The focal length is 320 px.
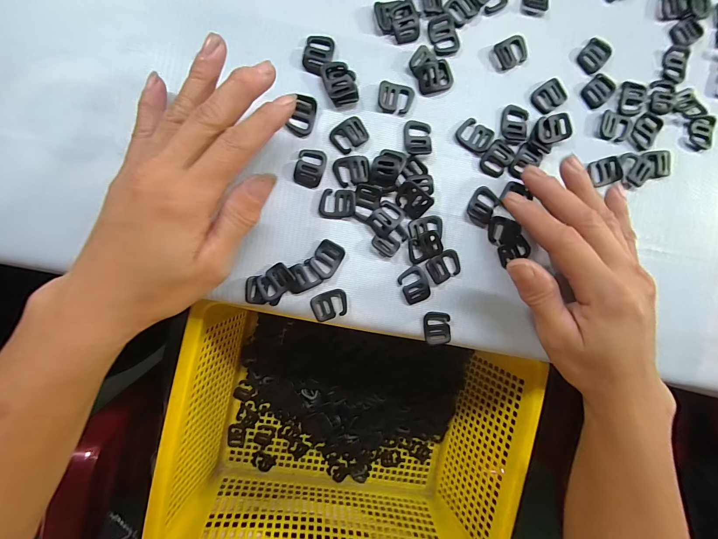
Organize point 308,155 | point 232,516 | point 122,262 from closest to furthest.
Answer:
1. point 122,262
2. point 308,155
3. point 232,516

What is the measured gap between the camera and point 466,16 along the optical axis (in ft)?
0.699

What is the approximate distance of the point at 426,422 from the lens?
1.208 feet

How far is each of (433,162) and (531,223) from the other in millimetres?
73

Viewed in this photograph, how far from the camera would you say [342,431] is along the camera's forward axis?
1.144ft

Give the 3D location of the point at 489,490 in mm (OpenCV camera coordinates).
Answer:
(124, 211, 307)

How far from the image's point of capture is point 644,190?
0.750 ft

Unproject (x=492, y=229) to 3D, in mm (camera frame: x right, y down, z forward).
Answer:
(91, -27, 219)

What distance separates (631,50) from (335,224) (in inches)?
9.57

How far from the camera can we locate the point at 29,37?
189 millimetres

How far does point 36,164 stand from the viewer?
195mm

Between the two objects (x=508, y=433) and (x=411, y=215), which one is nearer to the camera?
(x=411, y=215)

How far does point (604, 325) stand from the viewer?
6.81 inches

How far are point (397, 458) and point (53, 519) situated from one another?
344mm

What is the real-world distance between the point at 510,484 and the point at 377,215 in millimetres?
274

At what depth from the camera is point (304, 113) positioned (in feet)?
0.672

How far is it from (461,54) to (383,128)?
73 mm

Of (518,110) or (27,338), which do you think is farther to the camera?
(518,110)

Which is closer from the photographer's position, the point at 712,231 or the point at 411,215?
the point at 411,215

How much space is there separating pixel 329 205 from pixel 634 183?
0.216 m

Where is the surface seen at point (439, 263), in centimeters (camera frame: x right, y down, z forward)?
(5.4, -0.4, 21.6)

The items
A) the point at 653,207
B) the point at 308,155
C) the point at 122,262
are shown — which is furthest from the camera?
the point at 653,207

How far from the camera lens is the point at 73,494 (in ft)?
1.030
